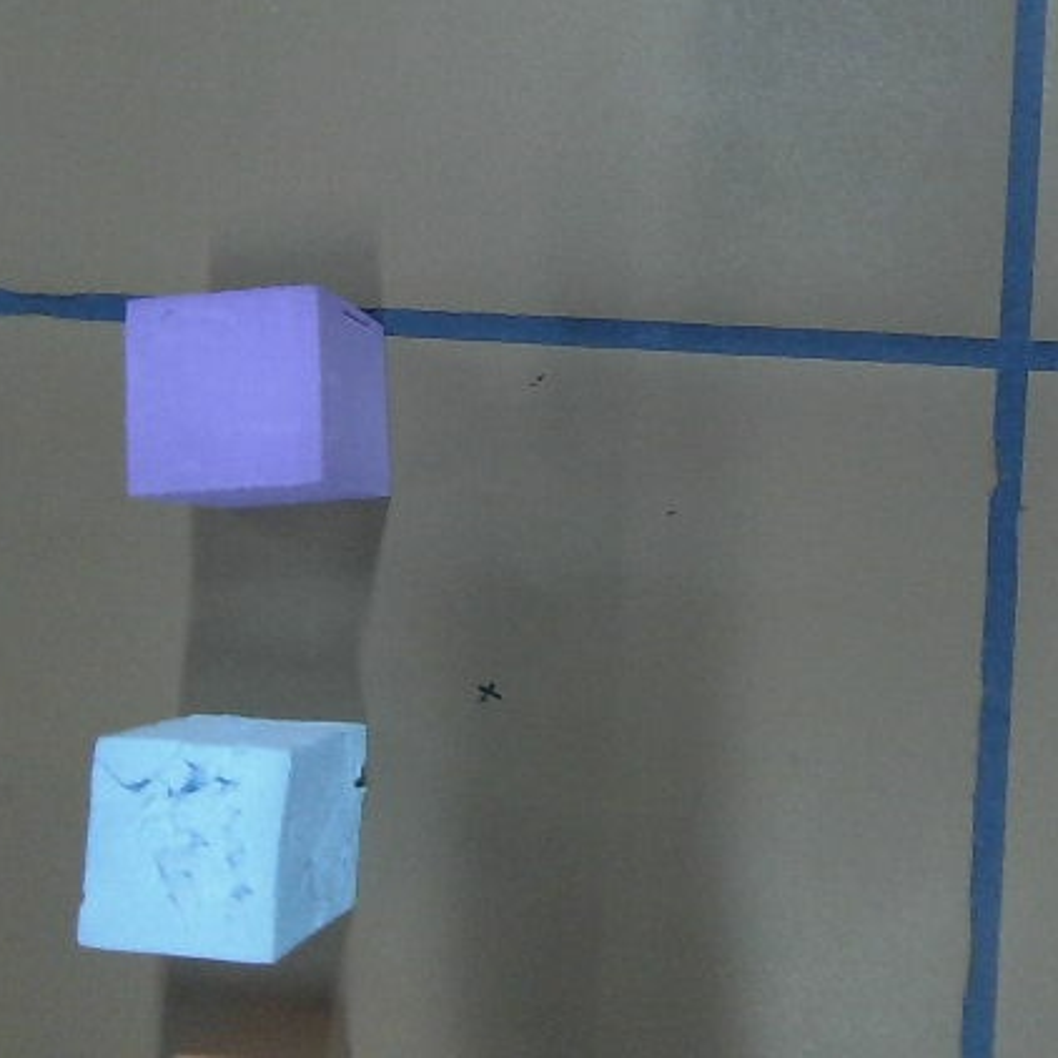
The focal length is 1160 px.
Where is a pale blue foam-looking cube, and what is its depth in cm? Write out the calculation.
Pixel: (221, 838)
Opposite edges: (88, 826), (358, 847)
Span in pixels = √((358 - 88)² + (847 - 826)²) = 271 px
Actual span ≈ 8.2 cm
Depth = focal length × actual span / span in pixels = 1160 × 8.2 / 271 = 35.1 cm
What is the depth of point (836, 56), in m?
0.399
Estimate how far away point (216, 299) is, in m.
0.344
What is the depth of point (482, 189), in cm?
40.3
